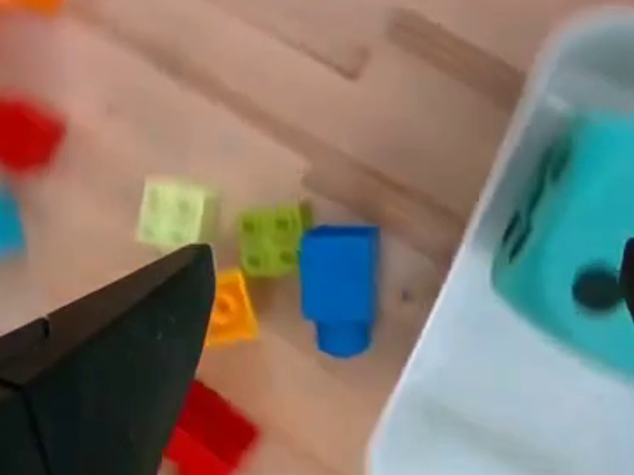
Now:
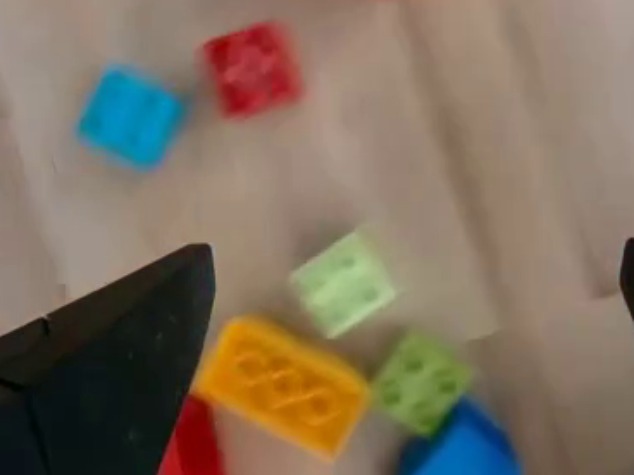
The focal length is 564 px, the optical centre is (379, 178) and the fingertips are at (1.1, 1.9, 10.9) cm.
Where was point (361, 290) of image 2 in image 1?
[179, 208]
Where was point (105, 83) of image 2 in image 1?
out of view
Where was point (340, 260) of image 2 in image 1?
[154, 200]
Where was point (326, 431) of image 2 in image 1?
[238, 321]
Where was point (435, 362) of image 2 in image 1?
[267, 215]
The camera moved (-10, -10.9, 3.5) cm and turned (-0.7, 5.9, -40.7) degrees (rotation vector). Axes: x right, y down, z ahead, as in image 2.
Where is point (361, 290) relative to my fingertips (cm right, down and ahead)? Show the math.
Match in image 1: (179, 208)
Lens distortion: small
With the camera's turn undone = (179, 208) rotated by (0.7, -5.9, 40.7) degrees = (148, 39)
Parallax in y = 39 - 290 = -251 px
Pixels from centre = 39 - 178 = -139 px
Depth = (focal length · move down - pixels from centre · move ahead) / parallax = (564 · (-10.9) - (-139) · 3.5) / (-251) = (-6147.6 - (-486.5)) / (-251) = -5661.1 / (-251) = 22.6 cm
Right of the camera = (x - centre x) · depth / focal length = (361 - 379) · 22.6 / 564 = -0.7 cm
Down from the camera = (y - centre y) · depth / focal length = (290 - 178) · 22.6 / 564 = 4.5 cm
Offset = (right, down, depth) - fingertips = (-0.7, 4.5, 22.6) - (1.1, 1.9, 10.9) = (-1.8, 2.6, 11.7) cm
Would closing now pinch that exact spot? no
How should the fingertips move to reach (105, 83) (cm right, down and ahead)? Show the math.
Match in image 1: out of view, so can't triangulate
Estimated depth ≈ 22.7 cm
Right of the camera = (x - centre x) · depth / focal length = (105 - 379) · 22.7 / 564 = -11.0 cm
Down from the camera = (y - centre y) · depth / focal length = (83 - 178) · 22.7 / 564 = -3.8 cm
Offset = (right, down, depth) - fingertips = (-11.0, -3.8, 22.7) - (1.1, 1.9, 10.9) = (-12.1, -5.7, 11.8) cm
Would closing now pinch that exact spot? no
